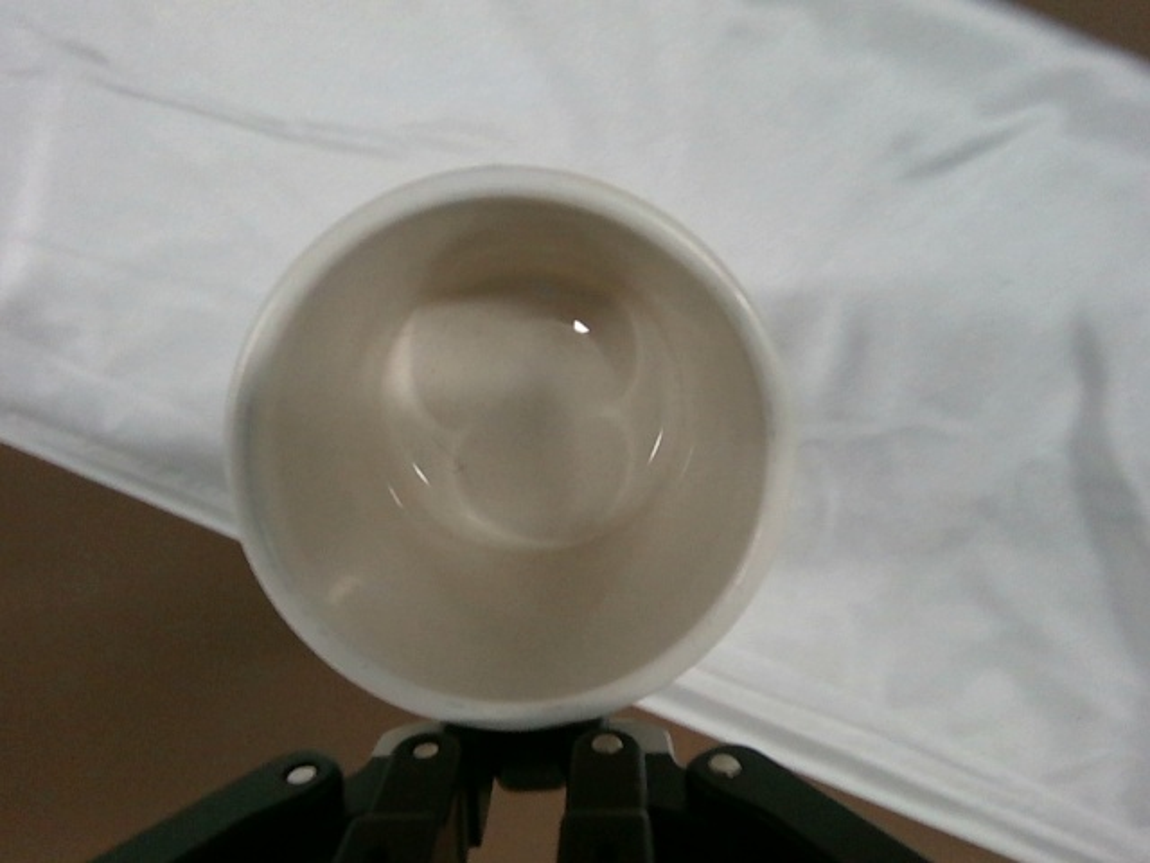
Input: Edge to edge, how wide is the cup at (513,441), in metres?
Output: Probably around 0.101 m.
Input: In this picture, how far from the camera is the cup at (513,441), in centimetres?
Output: Depth: 19.1 cm.
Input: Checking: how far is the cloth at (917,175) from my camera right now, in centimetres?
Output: Roughly 31.1 cm.
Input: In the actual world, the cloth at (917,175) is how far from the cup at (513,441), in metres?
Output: My estimate is 0.239 m.
